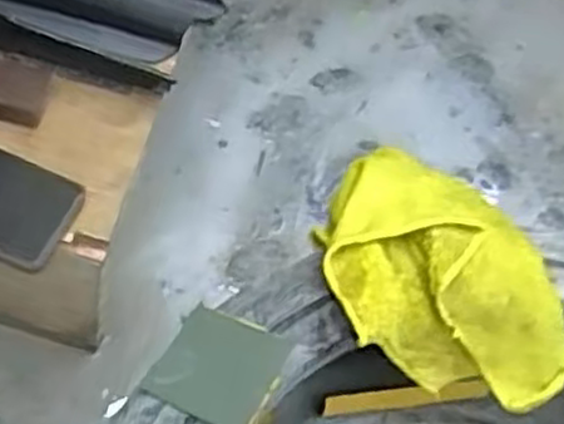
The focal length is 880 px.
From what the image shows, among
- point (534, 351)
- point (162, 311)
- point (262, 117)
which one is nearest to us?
point (534, 351)

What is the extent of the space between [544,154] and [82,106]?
516 millimetres

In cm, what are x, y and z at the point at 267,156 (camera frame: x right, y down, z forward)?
(-1.5, -5.7, 90.7)

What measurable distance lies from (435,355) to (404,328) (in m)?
0.04

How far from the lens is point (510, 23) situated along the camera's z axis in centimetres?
103.7

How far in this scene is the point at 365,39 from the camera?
1.00 meters

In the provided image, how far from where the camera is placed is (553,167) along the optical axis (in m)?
0.95

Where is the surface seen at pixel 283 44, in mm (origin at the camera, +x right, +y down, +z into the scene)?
(2, -186, 981)

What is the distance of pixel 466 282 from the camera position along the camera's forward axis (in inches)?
22.60

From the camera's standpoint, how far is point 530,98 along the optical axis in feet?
3.24

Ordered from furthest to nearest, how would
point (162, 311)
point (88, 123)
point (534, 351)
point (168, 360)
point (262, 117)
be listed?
point (262, 117) → point (162, 311) → point (88, 123) → point (534, 351) → point (168, 360)

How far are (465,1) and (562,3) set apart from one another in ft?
0.39

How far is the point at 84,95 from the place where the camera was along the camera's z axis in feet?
2.25

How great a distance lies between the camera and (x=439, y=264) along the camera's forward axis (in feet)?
1.85

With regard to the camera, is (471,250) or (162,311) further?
(162,311)

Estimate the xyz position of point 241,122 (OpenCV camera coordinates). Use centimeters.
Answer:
(-4.3, -9.4, 92.3)

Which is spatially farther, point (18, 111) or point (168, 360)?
point (18, 111)

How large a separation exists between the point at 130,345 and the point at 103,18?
290 mm

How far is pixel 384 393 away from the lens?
2.394 feet

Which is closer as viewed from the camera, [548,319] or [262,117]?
[548,319]

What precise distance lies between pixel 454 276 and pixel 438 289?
0.01 meters

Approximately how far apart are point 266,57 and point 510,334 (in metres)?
0.48

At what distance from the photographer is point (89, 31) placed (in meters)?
0.71
